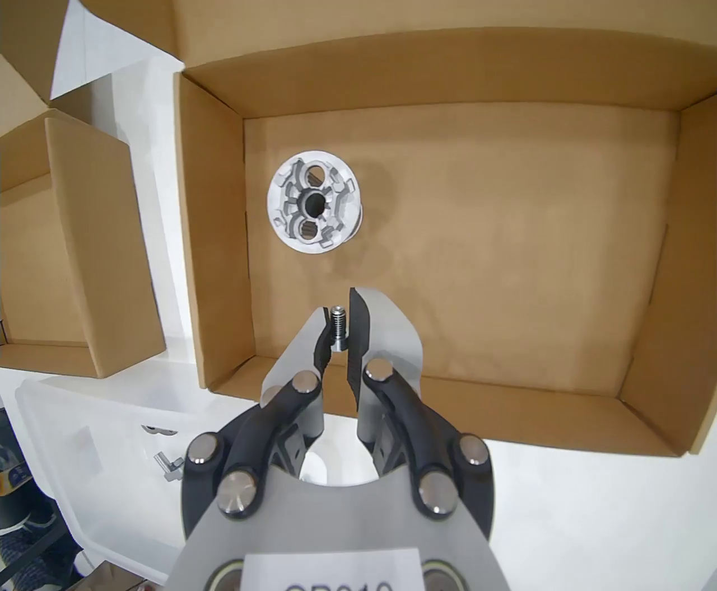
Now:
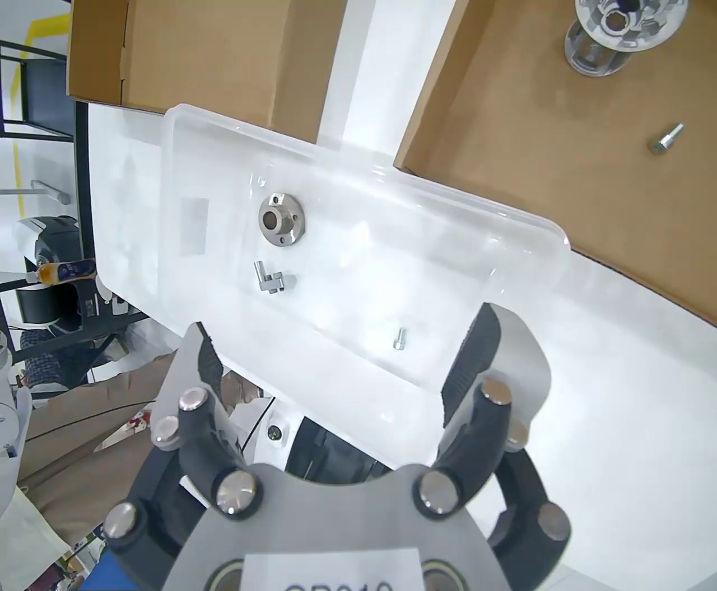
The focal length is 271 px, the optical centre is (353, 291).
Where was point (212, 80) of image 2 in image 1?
[66, 306]
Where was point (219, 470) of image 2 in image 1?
on the gripper
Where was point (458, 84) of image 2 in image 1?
[245, 280]
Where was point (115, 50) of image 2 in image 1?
out of view
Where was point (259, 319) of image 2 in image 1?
hidden
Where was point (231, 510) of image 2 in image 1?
on the gripper
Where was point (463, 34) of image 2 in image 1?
[210, 268]
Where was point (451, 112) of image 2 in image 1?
[254, 297]
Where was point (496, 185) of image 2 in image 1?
hidden
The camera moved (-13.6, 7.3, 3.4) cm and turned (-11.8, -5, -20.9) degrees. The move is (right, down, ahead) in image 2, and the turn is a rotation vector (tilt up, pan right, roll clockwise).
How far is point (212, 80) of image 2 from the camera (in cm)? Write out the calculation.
In image 1: (66, 306)
Lens distortion: too large to triangulate
Depth by eye ≈ 29.5 cm
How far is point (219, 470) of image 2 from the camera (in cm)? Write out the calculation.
In image 1: it moves with the camera, so can't triangulate
Depth by eye ≈ 6.4 cm
